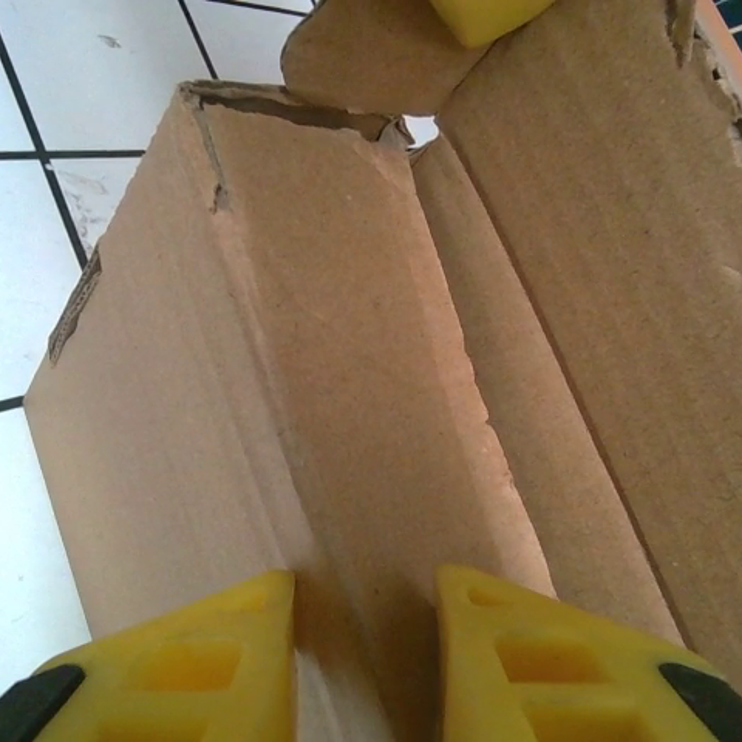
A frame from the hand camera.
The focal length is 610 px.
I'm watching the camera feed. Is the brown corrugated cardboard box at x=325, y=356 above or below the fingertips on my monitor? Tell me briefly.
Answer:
The brown corrugated cardboard box at x=325, y=356 appears above the fingertips in the image.
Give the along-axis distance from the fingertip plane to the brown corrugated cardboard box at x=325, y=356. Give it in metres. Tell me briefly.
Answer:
About 0.014 metres along the axis.
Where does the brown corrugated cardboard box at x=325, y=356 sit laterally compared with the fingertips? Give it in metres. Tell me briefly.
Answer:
Estimate: 0.006 metres left.
